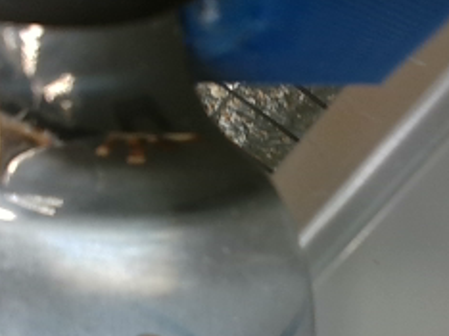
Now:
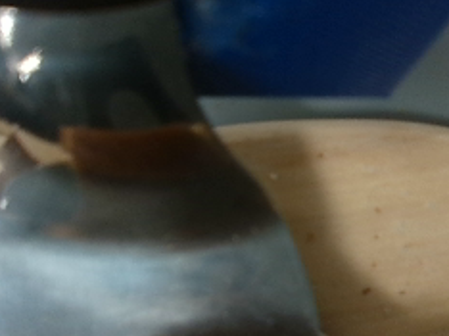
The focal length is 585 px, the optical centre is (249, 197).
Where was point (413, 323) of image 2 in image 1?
out of view
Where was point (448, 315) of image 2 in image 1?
out of view
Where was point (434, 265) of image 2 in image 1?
out of view
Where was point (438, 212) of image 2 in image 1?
out of view
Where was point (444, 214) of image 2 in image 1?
out of view
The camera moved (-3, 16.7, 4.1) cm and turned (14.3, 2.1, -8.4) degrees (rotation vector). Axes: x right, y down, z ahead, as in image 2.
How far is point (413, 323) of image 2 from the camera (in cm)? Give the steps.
In image 1: out of view, so can't triangulate
Estimated depth ≈ 10.7 cm
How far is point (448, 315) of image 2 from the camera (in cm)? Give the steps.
In image 1: out of view, so can't triangulate
Estimated depth ≈ 10.8 cm
